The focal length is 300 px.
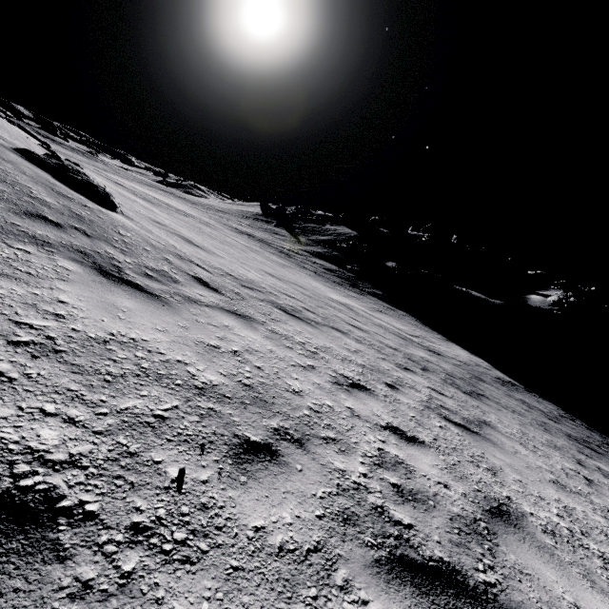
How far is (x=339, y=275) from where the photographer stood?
28.1 meters

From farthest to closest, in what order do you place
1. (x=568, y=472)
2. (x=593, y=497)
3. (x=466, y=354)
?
(x=466, y=354) → (x=568, y=472) → (x=593, y=497)

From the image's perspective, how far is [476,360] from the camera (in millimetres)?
19016

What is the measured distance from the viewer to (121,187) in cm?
1555

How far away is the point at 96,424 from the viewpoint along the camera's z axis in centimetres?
165

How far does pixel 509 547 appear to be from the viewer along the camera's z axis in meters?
2.58

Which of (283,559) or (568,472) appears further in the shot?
(568,472)

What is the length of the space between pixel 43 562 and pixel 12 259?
2.86 m

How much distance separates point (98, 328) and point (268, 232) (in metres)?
36.1

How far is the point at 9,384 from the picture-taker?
159 cm

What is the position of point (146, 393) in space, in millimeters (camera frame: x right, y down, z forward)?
(-1078, 605, 2072)

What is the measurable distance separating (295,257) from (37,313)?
2577cm

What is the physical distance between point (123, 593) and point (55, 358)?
56.8 inches

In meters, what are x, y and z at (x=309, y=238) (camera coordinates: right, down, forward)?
(0.71, -8.95, 41.22)

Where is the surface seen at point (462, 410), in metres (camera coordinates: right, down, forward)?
(3.53, 2.37, 6.79)

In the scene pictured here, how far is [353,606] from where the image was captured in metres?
1.45

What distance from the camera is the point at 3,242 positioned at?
3057mm

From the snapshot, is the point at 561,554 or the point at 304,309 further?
the point at 304,309

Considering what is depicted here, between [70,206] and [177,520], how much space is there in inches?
210

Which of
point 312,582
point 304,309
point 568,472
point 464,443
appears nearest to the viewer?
point 312,582

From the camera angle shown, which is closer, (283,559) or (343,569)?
(283,559)

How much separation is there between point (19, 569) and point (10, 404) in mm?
808

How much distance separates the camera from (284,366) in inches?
150
